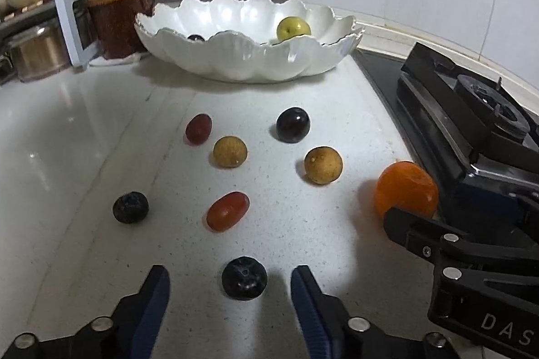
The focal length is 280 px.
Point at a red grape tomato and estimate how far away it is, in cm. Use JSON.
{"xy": [227, 211], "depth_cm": 15.8}
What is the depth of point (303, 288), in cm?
9.8
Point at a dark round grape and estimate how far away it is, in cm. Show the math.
Position in the image: (292, 124)
Edge pixels: (292, 107), (292, 143)
Apparent span = 143 - 107 = 36 px
Physical span ≈ 2.8 cm
Distance from the camera = focal length · physical span / apparent span = 280 · 2.8 / 36 = 21.8 cm
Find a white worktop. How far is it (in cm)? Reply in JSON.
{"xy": [28, 173], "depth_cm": 20.5}
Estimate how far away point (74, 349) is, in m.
0.060
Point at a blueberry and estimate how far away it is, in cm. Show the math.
Position in the image: (245, 278)
Edge pixels: (222, 286), (266, 271)
Apparent span = √((266 - 222)² + (286 - 271)²) = 46 px
Physical span ≈ 2.3 cm
Distance from the camera = focal length · physical span / apparent span = 280 · 2.3 / 46 = 14.0 cm
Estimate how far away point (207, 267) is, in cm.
14.8
